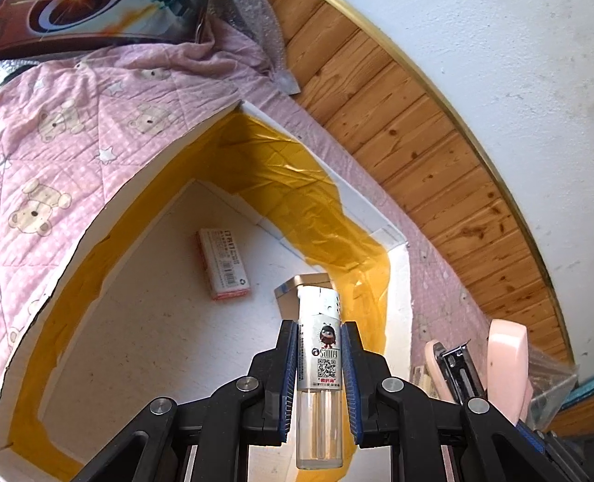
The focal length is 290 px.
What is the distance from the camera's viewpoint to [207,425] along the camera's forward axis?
2.35 inches

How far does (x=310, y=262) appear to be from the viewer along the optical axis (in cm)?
34.8

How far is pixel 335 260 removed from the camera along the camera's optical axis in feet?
1.10

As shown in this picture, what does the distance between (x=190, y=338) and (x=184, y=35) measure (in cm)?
45.6

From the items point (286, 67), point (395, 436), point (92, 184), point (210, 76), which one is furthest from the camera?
point (286, 67)

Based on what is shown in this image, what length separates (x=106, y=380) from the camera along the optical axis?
162 millimetres

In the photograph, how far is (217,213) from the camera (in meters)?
0.30

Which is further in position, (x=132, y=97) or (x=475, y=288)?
(x=475, y=288)

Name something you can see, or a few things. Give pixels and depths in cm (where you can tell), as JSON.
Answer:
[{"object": "white cardboard box", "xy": [89, 245], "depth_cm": 12.2}, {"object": "pink-and-white small carton", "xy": [226, 264], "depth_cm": 26.4}, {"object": "silver-and-clear spray bottle", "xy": [321, 365]}]

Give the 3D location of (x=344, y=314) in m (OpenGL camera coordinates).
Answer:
(0.052, -0.081, -0.305)

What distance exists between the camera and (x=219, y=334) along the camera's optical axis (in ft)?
0.79

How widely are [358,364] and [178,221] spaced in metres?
0.24

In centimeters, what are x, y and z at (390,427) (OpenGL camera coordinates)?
(2.5, -5.1, -6.2)

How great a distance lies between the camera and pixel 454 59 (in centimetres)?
39.1

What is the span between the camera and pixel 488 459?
0.04 m

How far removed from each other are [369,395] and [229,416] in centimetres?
4.0

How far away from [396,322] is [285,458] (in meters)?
0.17
